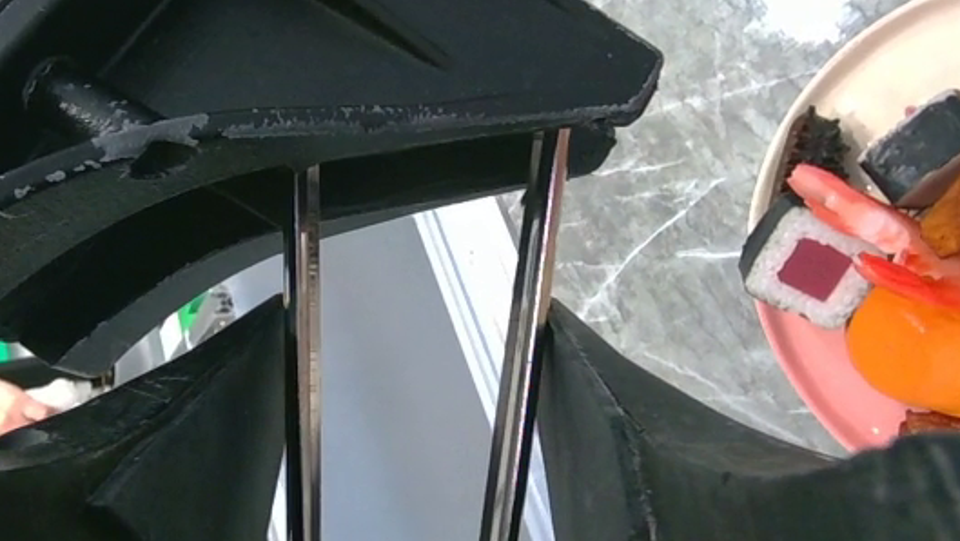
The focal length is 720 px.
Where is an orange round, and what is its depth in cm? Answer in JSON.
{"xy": [926, 356], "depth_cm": 25.0}
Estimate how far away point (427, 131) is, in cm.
10.8
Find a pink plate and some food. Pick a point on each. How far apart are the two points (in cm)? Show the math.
Pink plate: at (935, 44), depth ≈ 27.5 cm
Food: at (915, 162), depth ≈ 24.6 cm
Gap across the image ≈ 5.5 cm
Depth gap = 27.5 - 24.6 = 2.9 cm
Distance = √(gap across the image² + depth gap²) = √(5.5² + 2.9²) = 6.2 cm
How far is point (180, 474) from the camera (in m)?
0.08
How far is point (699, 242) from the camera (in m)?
0.37
